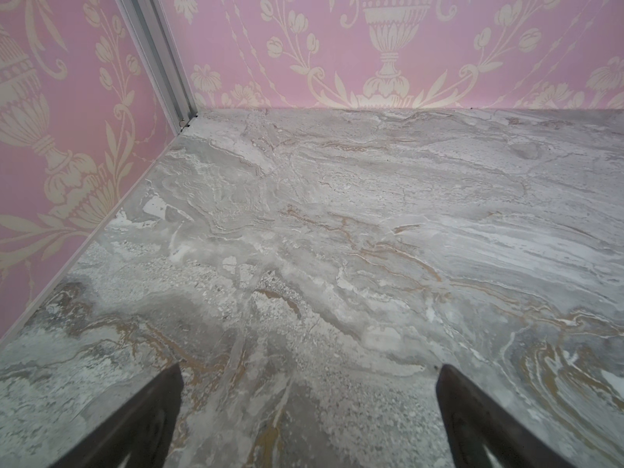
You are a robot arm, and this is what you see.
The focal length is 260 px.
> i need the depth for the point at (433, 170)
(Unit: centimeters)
27.1
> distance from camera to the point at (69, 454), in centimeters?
6.1
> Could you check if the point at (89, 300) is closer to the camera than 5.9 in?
no
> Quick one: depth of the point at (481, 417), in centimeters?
7.2
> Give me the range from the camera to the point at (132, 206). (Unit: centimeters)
25.9
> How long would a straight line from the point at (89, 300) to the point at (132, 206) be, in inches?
3.8
